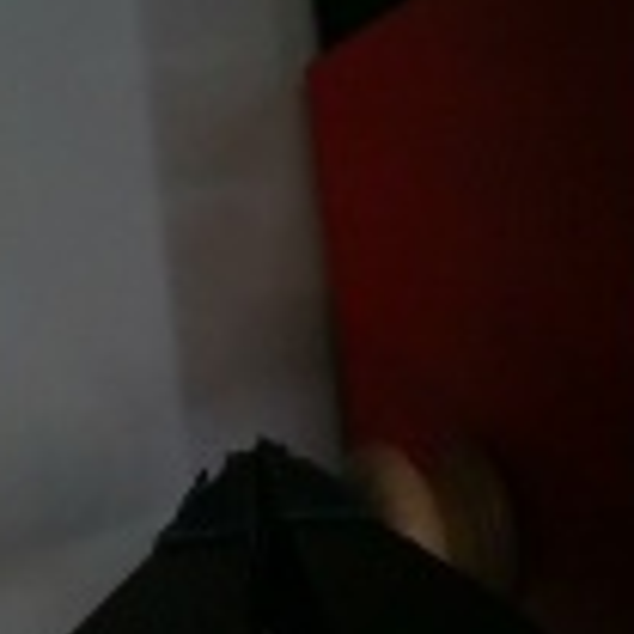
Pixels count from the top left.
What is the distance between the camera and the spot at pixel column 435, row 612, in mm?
93 millimetres.
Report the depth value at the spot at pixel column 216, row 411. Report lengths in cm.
17.8 centimetres.
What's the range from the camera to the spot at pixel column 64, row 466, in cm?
16.7 centimetres.
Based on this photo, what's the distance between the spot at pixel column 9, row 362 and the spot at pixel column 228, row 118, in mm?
53 millimetres.
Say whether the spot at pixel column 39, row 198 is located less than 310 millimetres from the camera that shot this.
Yep.
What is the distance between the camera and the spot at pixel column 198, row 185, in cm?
17.7 centimetres.
